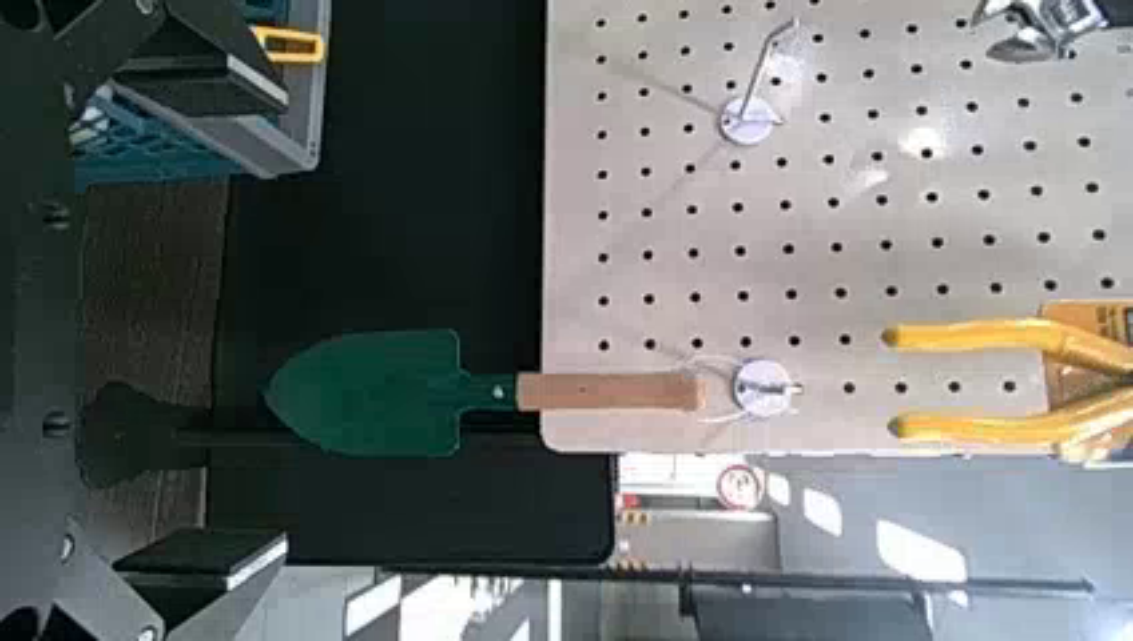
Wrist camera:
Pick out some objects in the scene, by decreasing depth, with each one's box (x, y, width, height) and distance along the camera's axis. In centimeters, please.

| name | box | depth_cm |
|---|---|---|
| metal hook | [719, 19, 80, 128] | 37.5 |
| white pegboard | [542, 0, 591, 454] | 35.6 |
| yellow-handled tool | [251, 27, 75, 37] | 30.5 |
| blue plastic crate | [69, 0, 220, 192] | 28.0 |
| yellow-handled pliers | [882, 318, 251, 128] | 24.0 |

